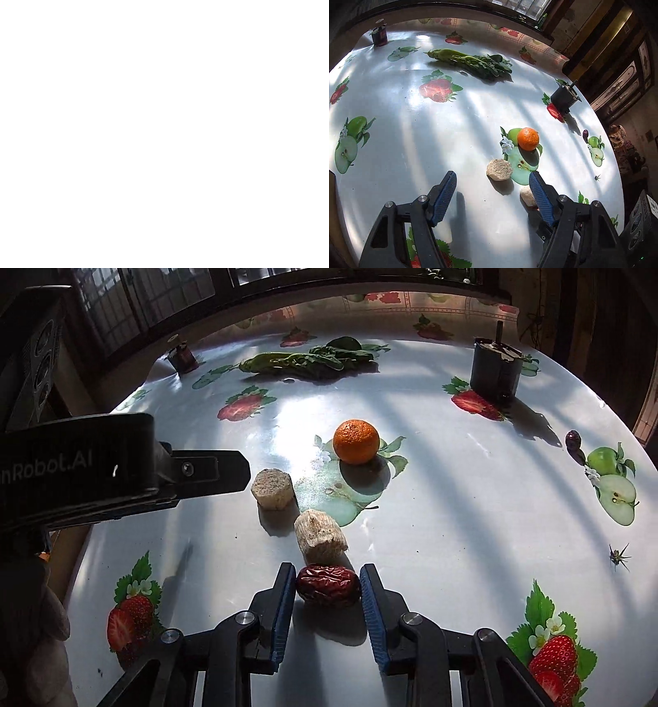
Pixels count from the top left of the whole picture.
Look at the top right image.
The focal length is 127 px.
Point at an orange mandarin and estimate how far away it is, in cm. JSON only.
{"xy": [528, 138], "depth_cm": 16.9}
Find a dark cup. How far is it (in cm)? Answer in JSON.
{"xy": [565, 99], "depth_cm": 26.1}
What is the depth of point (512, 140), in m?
0.186
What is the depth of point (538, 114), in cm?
24.3
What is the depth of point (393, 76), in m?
0.162
